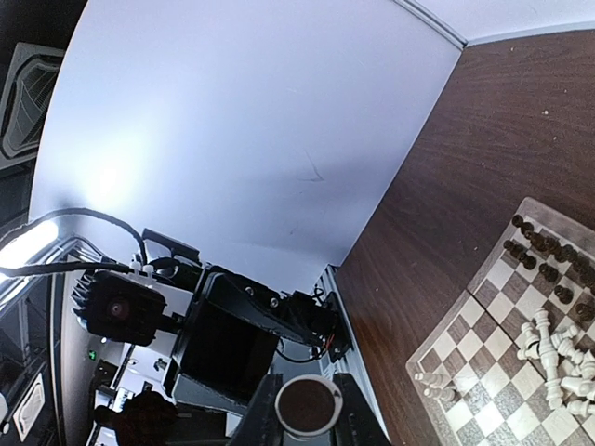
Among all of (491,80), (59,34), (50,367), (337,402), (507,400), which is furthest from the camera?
(50,367)

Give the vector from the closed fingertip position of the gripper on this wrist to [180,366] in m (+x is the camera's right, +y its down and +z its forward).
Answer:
(-0.079, 0.039, 0.086)

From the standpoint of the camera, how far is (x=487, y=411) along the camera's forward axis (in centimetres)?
25.2

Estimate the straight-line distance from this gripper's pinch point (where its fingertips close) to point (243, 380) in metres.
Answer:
0.129

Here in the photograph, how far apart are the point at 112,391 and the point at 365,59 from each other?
4302 millimetres

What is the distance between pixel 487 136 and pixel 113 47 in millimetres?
853

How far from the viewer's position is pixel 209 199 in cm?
78.1

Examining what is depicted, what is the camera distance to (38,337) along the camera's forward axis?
11.042 feet

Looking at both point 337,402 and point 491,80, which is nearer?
point 337,402

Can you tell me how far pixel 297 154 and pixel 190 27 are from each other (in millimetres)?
416

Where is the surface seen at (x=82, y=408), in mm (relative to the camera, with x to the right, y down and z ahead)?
(-3542, 3033, 3599)

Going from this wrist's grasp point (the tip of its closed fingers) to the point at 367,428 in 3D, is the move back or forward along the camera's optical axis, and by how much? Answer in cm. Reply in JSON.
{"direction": "back", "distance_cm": 3.1}

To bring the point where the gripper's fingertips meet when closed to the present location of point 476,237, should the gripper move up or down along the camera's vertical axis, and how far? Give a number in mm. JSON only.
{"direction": "up", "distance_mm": 30}

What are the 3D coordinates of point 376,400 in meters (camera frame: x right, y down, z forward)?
(0.124, 0.298, 0.453)

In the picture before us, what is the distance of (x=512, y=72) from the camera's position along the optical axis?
0.448 meters

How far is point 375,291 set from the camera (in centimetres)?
61.8

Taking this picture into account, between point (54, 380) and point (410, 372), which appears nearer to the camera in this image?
point (410, 372)

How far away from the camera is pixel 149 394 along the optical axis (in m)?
1.485

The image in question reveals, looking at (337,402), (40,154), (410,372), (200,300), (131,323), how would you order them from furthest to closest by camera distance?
(40,154), (410,372), (200,300), (131,323), (337,402)

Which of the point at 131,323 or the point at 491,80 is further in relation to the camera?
the point at 491,80

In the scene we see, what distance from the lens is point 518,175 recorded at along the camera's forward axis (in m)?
0.380

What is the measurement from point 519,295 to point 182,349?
0.335 m

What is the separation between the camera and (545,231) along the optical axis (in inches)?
11.17

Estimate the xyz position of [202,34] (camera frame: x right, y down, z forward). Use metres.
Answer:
(-0.235, -0.439, 0.632)

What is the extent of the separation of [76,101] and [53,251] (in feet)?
1.336

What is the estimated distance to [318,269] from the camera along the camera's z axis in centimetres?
88.8

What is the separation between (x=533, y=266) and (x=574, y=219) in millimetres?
79
